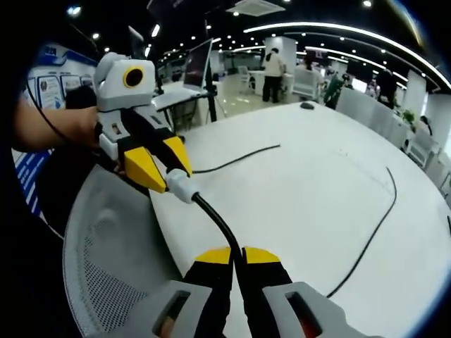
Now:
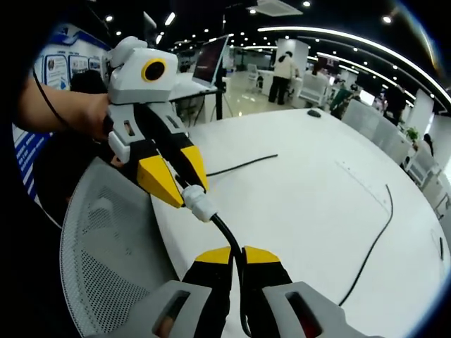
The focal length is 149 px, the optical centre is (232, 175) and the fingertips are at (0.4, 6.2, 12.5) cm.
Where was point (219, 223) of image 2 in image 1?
[206, 207]
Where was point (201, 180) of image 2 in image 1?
[184, 166]
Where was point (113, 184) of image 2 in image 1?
[113, 188]
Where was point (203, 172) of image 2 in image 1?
[186, 158]
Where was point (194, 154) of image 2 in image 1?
[176, 144]
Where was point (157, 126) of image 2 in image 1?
[142, 125]
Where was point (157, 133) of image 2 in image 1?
[142, 130]
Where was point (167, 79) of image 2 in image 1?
[147, 83]
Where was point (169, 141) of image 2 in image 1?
[153, 135]
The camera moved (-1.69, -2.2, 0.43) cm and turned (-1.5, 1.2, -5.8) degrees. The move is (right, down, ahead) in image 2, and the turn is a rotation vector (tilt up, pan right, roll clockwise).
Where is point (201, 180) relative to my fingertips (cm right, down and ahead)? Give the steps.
Match in image 1: (184, 166)
Lens distortion: small
With the camera's turn undone = (184, 166) rotated by (1.5, -1.2, 5.8) degrees = (182, 157)
Parallax in y = 157 - 180 = -23 px
Pixels from centre = 157 - 175 = -18 px
Depth = (focal length × move down - pixels from centre × move ahead) / parallax = (149 × (-2.2) - (-18) × 0.43) / (-23) = (-327.8 - (-7.74)) / (-23) = -320.06 / (-23) = 13.9 cm
Right of the camera = (x - centre x) × depth / focal length = (201 - 232) × 13.9 / 149 = -2.9 cm
Down from the camera = (y - centre y) × depth / focal length = (180 - 175) × 13.9 / 149 = 0.5 cm
Offset = (right, down, depth) - fingertips = (-2.9, 0.5, 13.9) - (0.4, 6.2, 12.5) = (-3.3, -5.7, 1.4) cm
Between the fingers? no
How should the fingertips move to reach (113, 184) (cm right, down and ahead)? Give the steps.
Match in image 1: (113, 188)
Lens distortion: too large to triangulate
Depth ≈ 23.1 cm
Right of the camera ≈ -23.9 cm
Down from the camera ≈ 1.8 cm
Offset = (right, down, depth) - fingertips = (-23.9, 1.8, 23.1) - (0.4, 6.2, 12.5) = (-24.3, -4.4, 10.6) cm
Between the fingers? no
